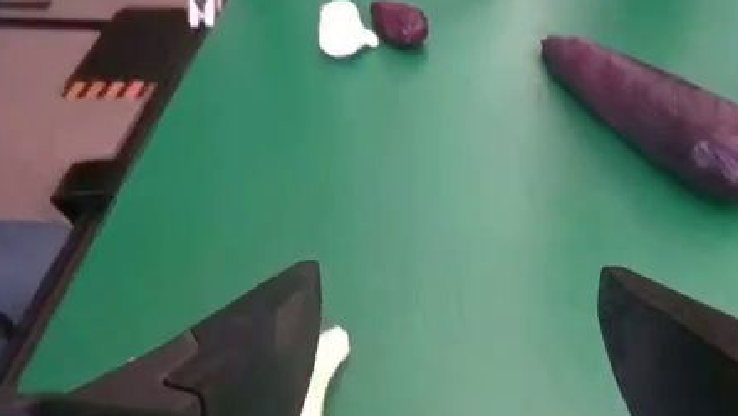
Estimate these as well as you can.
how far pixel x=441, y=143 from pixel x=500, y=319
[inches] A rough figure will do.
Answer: 4 in
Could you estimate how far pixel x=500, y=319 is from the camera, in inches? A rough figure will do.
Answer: 9 in
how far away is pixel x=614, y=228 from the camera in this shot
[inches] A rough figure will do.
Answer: 10 in
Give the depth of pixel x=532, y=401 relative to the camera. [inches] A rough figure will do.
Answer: 9 in
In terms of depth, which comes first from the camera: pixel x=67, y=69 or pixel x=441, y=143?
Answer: pixel x=441, y=143
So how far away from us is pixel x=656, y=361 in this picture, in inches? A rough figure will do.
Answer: 3 in
